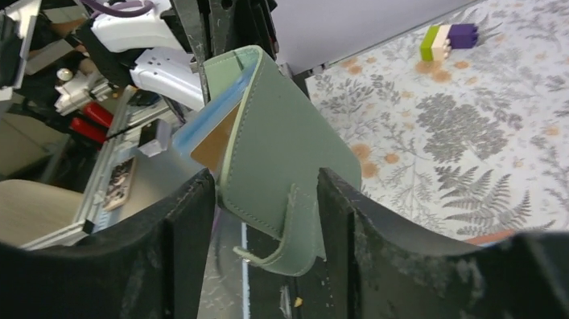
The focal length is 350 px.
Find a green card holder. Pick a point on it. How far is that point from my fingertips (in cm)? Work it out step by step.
Where the fingertips would meet: at (266, 172), depth ≈ 14.9 cm
Green card holder: at (285, 142), depth ≈ 17.2 cm
Ahead = object depth - fingertip depth = 17.2 - 14.9 = 2.3 cm
Right of the fingertips ≈ 0.9 cm
Down from the fingertips ≈ -1.2 cm
Total distance = √(ahead² + right² + down²) = √(2.3² + 0.9² + (-1.2)²) = 2.7 cm
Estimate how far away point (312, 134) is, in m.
0.193
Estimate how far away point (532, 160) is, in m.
0.438
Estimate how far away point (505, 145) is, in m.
0.467
